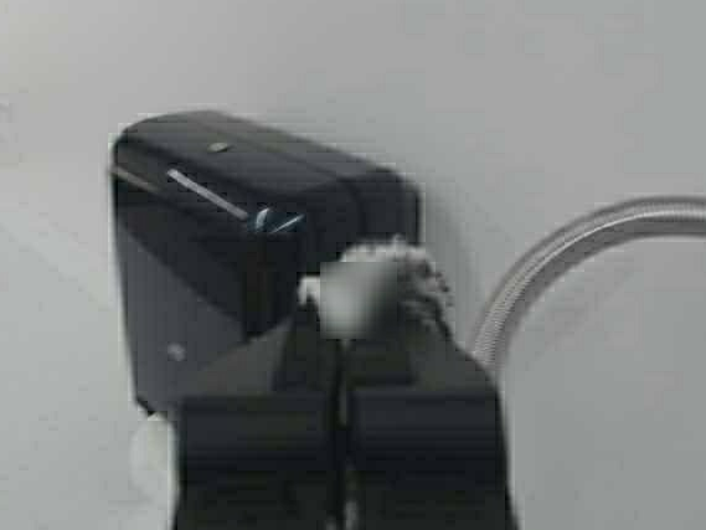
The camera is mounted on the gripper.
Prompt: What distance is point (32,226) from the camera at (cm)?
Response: About 141.6 cm

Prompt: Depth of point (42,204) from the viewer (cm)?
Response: About 134.2 cm

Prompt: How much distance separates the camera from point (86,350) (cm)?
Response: About 118.8 cm

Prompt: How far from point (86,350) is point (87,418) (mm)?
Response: About 174 mm

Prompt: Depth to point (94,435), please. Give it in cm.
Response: About 100.6 cm

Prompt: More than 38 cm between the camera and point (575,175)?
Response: Yes

